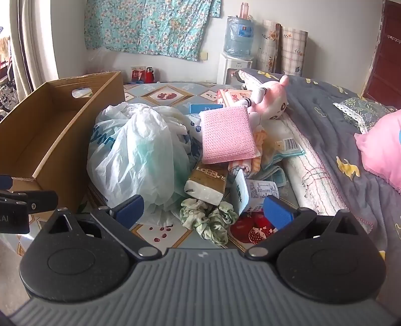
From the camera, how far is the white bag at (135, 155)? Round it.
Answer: That's 24 centimeters.
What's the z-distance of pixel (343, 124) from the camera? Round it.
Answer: About 49 centimeters from the camera.
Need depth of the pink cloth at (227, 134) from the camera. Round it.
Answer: About 32 centimeters from the camera.
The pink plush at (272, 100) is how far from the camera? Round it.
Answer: The depth is 36 centimeters.
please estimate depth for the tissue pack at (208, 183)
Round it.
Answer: Roughly 27 centimeters.
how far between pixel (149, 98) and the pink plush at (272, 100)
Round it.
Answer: 39 centimeters or so.
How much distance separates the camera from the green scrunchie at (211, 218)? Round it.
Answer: Roughly 26 centimeters.
